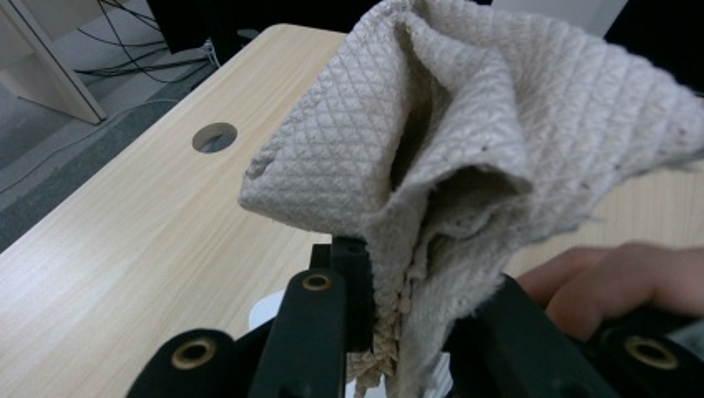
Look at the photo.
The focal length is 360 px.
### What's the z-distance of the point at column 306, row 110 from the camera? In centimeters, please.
Close to 8.4 centimeters.

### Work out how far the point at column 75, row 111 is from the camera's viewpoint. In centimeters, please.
Somewhere near 147.2 centimeters.

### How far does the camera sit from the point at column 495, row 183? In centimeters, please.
6.1 centimeters or so.

